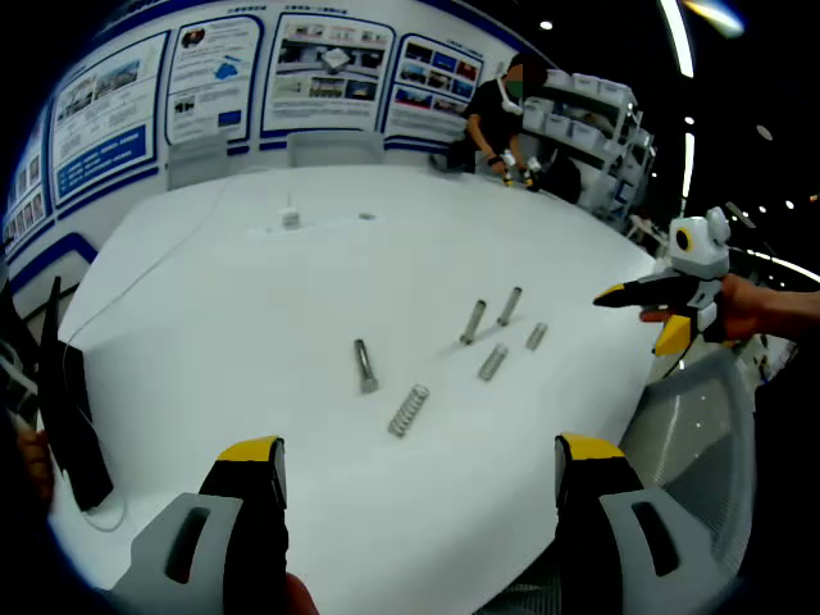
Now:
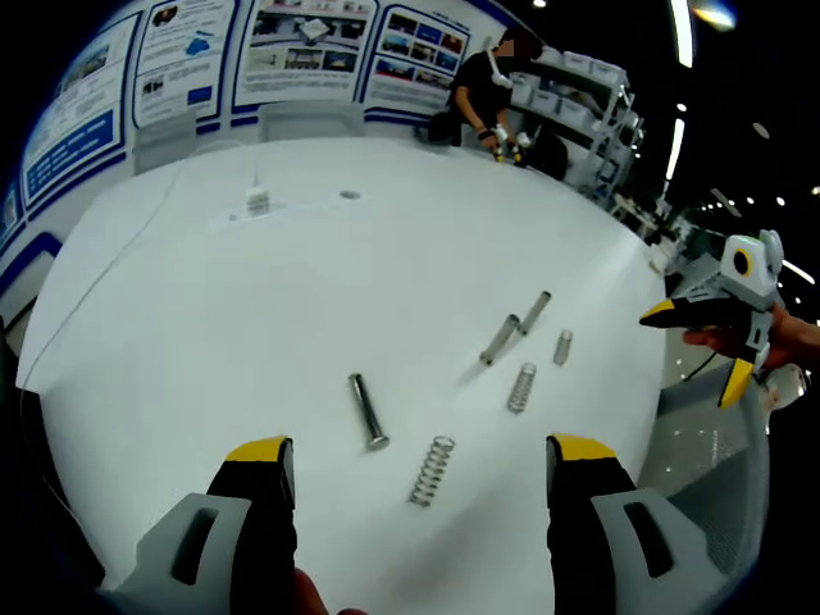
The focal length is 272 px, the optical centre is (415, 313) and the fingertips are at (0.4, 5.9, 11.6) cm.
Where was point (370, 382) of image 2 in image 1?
[369, 345]
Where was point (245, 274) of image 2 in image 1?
[280, 273]
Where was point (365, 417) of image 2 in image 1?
[362, 366]
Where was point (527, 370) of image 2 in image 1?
[499, 351]
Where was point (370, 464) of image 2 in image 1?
[362, 403]
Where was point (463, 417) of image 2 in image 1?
[440, 377]
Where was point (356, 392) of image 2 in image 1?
[358, 352]
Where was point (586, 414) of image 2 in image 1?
[553, 389]
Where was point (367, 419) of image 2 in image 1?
[363, 368]
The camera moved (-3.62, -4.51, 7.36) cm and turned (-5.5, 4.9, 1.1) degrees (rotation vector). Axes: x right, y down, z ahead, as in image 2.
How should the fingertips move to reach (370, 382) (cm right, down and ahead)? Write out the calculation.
Same point in image 1: (369, 345)
Lens distortion: small
Corrected for the turn = (369, 345) rotated by (5.5, -4.9, -1.1) degrees = (345, 320)
Parallax in y = 320 - 382 = -62 px
Pixels from centre = 320 - 313 = 7 px
Depth = (focal length · move down - pixels from centre · move ahead) / parallax = (272 · (-4.51) - 7 · 7.36) / (-62) = (-1226.72 - 51.52) / (-62) = -1278.24 / (-62) = 20.6 cm
Right of the camera = (x - centre x) · depth / focal length = (370 - 415) · 20.6 / 272 = -3.4 cm
Down from the camera = (y - centre y) · depth / focal length = (382 - 313) · 20.6 / 272 = 5.2 cm
From the fingertips = (right, down, depth) - fingertips = (-3.4, 5.2, 20.6) - (0.4, 5.9, 11.6) = (-3.8, -0.7, 9.0) cm
If I closed now, would that point be between the fingertips? no
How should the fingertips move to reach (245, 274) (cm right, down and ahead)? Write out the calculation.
Same point in image 1: (280, 273)
Lens distortion: large, but it mostly cancels out here
Corrected for the turn = (280, 273) rotated by (5.5, -4.9, -1.1) degrees = (246, 246)
Parallax in y = 246 - 274 = -28 px
Pixels from centre = 246 - 313 = -67 px
Depth = (focal length · move down - pixels from centre · move ahead) / parallax = (272 · (-4.51) - (-67) · 7.36) / (-28) = (-1226.72 - (-493.12)) / (-28) = -733.6 / (-28) = 26.2 cm
Right of the camera ≈ -19.2 cm
Down from the camera ≈ -4.4 cm
From the fingertips = (right, down, depth) - fingertips = (-19.2, -4.4, 26.2) - (0.4, 5.9, 11.6) = (-19.6, -10.3, 14.6) cm
If I closed now, would that point be between the fingertips? no
